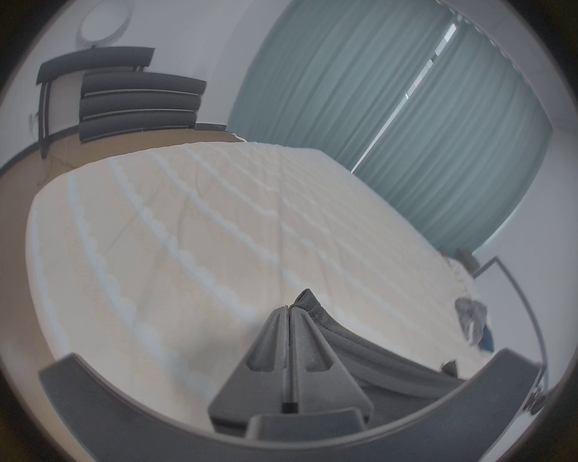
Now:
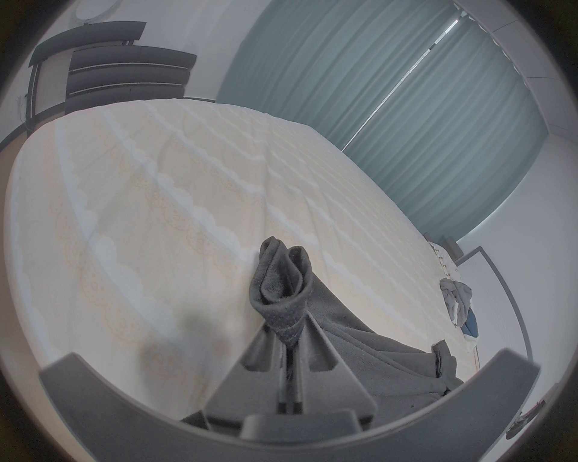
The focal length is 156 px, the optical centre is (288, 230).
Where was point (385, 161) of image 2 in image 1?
[395, 179]
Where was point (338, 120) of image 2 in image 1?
[346, 140]
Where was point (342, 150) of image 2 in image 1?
[352, 171]
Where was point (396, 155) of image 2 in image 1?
[406, 172]
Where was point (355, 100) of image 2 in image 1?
[362, 120]
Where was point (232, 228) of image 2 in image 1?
[253, 303]
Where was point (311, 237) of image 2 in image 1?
[324, 296]
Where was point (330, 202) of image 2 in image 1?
[342, 248]
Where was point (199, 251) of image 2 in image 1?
[227, 330]
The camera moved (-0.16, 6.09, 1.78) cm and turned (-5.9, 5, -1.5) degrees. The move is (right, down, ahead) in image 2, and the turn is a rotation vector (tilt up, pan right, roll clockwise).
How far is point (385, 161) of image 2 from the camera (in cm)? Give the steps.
Same point in image 1: (395, 179)
Lens distortion: too large to triangulate
Estimated depth ~ 127.4 cm
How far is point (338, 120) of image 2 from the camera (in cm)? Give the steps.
Same point in image 1: (346, 140)
Lens distortion: too large to triangulate
Estimated depth ~ 125.0 cm
